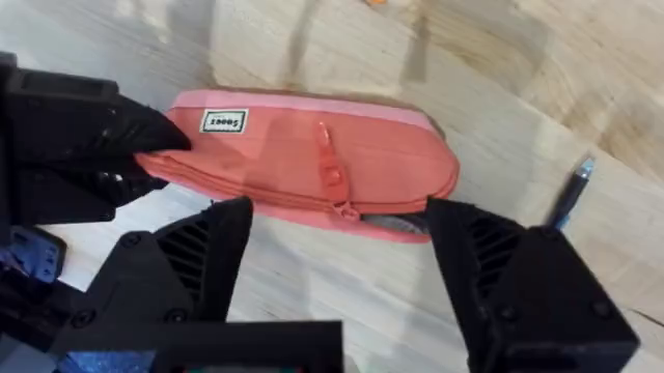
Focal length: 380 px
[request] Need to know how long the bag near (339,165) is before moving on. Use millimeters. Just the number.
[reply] 196
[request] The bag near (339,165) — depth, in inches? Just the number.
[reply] 10.0
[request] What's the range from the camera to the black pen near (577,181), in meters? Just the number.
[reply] 0.301
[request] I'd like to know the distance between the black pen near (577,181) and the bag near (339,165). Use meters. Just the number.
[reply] 0.195
